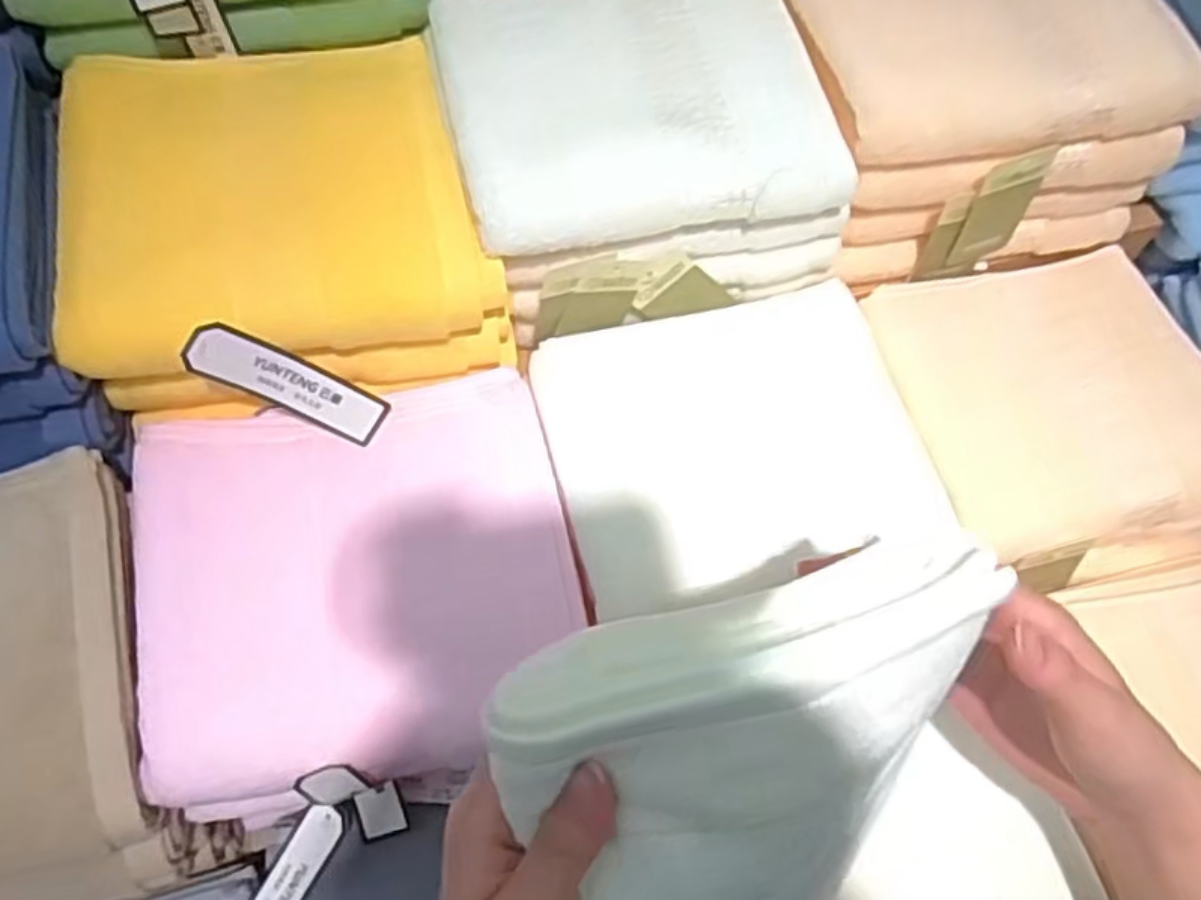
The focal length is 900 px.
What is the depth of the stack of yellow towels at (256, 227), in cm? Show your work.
Edges: (54, 279), (506, 279)
True size ≈ 22.8 cm
Size in pixels = 506 − 54 = 452 px
Distance from the camera = focal length × true size / size in pixels = 900 × 22.8 / 452 = 45.4 cm
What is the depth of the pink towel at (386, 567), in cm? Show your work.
Edges: (134, 598), (582, 598)
True size ≈ 20.6 cm
Size in pixels = 582 − 134 = 448 px
Distance from the camera = focal length × true size / size in pixels = 900 × 20.6 / 448 = 41.4 cm
